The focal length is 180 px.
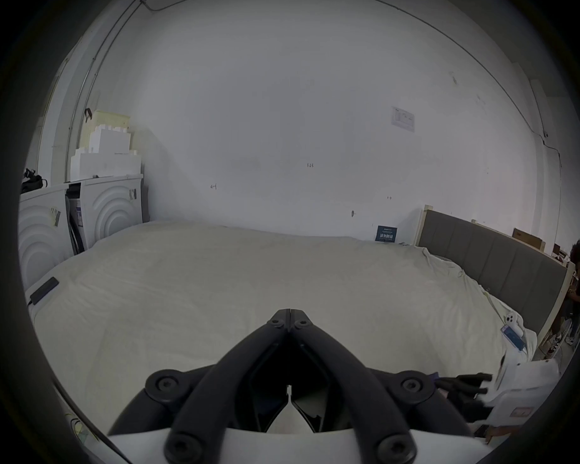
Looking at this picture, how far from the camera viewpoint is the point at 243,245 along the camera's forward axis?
0.852m

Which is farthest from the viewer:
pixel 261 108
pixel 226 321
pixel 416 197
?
pixel 416 197

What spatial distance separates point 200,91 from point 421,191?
1862 mm

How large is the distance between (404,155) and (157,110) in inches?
78.12

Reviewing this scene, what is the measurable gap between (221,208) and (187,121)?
72.2 cm

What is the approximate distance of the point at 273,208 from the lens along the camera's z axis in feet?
3.914

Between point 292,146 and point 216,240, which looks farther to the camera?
point 292,146

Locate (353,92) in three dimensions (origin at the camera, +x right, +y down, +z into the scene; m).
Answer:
(0.443, -0.985, 0.959)

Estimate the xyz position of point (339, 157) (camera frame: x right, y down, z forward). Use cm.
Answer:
(33.2, -49.9, 110.0)

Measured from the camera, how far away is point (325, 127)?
104.3cm

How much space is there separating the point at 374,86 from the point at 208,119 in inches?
48.73

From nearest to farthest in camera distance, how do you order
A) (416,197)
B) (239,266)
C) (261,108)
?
(239,266) < (261,108) < (416,197)

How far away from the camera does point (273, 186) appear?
3.788 feet

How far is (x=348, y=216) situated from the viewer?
1210mm

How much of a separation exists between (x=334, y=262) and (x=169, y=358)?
70.3cm

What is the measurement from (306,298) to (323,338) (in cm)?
45.9

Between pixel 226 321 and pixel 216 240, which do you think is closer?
pixel 226 321

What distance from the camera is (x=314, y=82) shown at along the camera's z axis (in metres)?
0.945

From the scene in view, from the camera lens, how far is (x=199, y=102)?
0.969 meters

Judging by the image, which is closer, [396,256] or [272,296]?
[272,296]

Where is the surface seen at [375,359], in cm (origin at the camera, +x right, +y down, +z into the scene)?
(19.1, 28.6, 30.3)

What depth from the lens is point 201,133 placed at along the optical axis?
1.041 meters

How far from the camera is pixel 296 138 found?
1.066m
